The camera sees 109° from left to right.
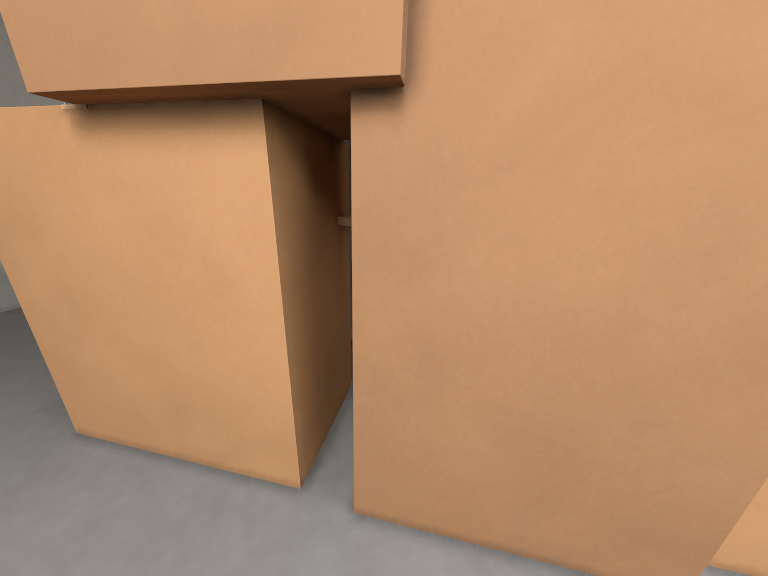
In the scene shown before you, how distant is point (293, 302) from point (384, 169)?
44.3 centimetres

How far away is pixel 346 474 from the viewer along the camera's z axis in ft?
3.266

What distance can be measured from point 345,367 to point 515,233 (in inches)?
40.61

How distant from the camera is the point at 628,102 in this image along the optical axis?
1.393 feet

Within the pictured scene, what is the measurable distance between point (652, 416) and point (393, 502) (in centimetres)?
70.0

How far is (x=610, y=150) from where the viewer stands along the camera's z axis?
448 mm

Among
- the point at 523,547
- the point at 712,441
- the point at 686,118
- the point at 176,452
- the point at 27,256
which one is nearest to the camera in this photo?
the point at 686,118

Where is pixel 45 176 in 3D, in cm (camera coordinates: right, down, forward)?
(-91.6, -30.2, 73.9)

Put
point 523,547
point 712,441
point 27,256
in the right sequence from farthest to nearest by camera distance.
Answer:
point 27,256 → point 523,547 → point 712,441

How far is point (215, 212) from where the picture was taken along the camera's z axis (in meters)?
0.668

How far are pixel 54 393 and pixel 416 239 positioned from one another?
76.49 inches

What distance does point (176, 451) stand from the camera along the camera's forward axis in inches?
40.16

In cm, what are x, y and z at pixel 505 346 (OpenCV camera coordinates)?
(26.4, 12.7, 59.3)

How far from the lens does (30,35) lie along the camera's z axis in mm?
537

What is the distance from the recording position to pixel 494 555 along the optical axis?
30.88 inches

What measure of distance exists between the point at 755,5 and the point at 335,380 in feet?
4.394

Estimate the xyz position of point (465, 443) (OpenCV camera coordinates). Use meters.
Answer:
(0.208, 0.397, 0.697)

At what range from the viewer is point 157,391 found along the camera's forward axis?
0.931 m

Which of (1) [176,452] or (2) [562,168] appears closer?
(2) [562,168]

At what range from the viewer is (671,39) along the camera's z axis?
39.3 cm

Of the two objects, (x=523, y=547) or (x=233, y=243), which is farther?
(x=523, y=547)

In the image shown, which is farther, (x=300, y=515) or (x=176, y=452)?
(x=176, y=452)

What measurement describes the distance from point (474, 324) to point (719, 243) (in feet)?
1.375
